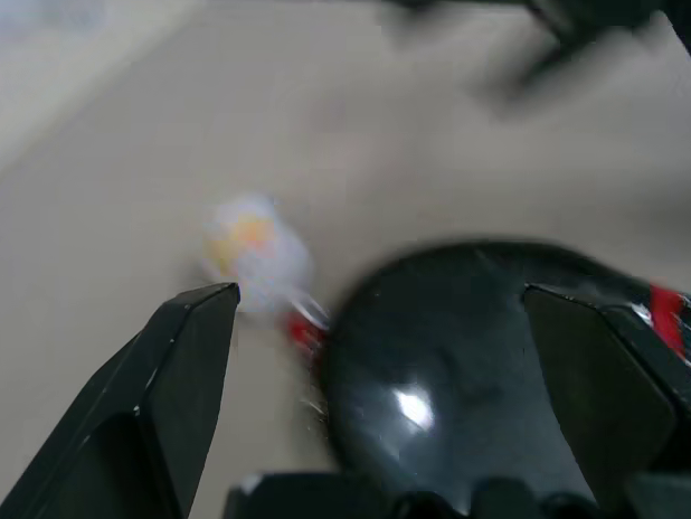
Prompt: the depth at the spot at pixel column 600, row 350 in millimeters? Number only.
Response: 74

Prompt: Can you tell how far the spot at pixel column 21, row 150 is from the camera in millimeters? Number only.
Response: 380

Prompt: Depth check: is the spot at pixel column 467, row 423 in front of the spot at pixel column 412, row 253 from the camera's point of view?
Response: yes

Prompt: How far from the camera would you say the spot at pixel column 609, row 499 is in millimeters? Number only.
Response: 71

Prompt: Give an estimate of the distance between the spot at pixel column 600, row 350 and the spot at pixel column 467, row 423. (in millimeters) Number only.
Response: 146

Prompt: Need depth of the spot at pixel column 389, row 285 from the camera. (in millimeters) Number only.
Response: 260

